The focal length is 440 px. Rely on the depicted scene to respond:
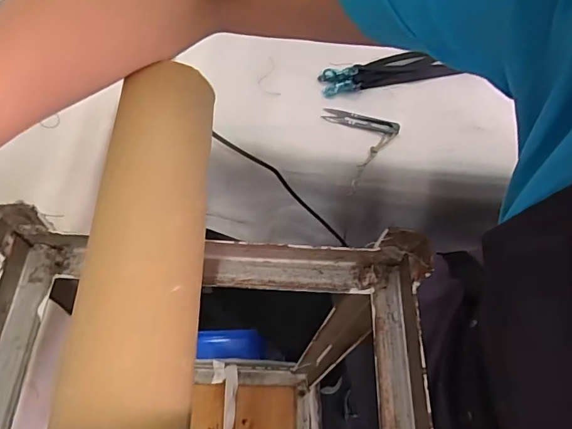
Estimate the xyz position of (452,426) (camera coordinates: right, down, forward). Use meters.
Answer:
(0.168, 0.214, 0.444)

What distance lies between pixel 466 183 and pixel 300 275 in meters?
0.372

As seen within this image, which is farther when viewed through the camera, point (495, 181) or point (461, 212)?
point (461, 212)

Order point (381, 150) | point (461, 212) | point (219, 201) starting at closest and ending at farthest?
point (381, 150) < point (461, 212) < point (219, 201)

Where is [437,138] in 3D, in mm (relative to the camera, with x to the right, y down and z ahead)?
(205, -103, 596)

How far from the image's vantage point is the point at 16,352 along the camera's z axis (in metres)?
0.274

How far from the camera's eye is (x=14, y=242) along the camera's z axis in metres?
0.288

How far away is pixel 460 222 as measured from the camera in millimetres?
669

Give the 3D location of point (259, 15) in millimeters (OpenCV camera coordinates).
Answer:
(-16, -121, 267)

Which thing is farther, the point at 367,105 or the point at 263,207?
the point at 263,207

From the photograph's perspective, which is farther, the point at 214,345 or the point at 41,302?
the point at 214,345

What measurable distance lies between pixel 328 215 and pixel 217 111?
234mm

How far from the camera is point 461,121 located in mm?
618

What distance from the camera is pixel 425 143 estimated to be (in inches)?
23.41

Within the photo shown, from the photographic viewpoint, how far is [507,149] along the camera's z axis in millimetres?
591

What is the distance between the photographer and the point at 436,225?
26.73 inches

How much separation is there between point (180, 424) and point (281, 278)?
127 mm

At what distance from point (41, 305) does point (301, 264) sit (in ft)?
0.573

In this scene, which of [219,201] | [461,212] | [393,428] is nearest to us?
[393,428]

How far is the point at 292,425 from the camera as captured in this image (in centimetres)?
68.6

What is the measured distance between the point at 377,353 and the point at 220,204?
487 mm

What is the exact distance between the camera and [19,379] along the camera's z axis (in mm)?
268

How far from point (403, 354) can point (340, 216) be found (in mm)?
421
